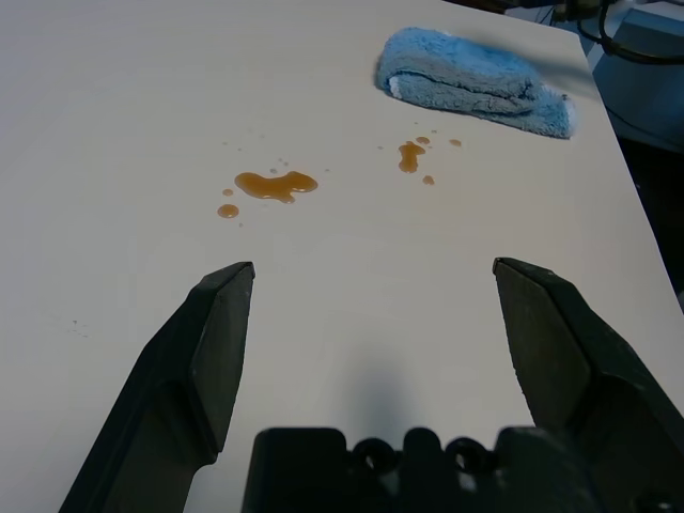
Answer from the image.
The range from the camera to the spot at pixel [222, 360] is 0.10 m.
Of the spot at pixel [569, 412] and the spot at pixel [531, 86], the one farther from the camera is the spot at pixel [531, 86].
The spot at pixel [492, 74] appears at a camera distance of 0.38 m.
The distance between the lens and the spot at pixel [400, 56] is 0.40 m.
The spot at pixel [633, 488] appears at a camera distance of 0.07 m.
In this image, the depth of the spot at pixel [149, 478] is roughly 0.07 m.
